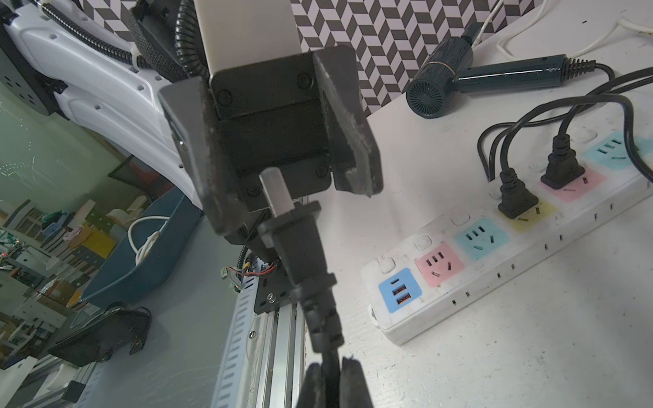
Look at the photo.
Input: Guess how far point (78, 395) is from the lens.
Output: 45.4 cm
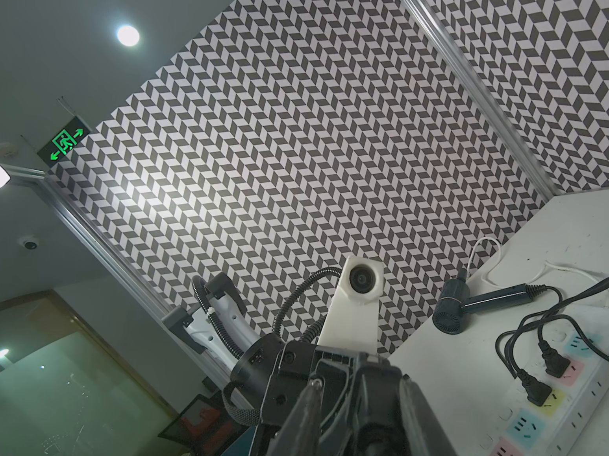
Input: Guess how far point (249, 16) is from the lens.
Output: 70.2 cm
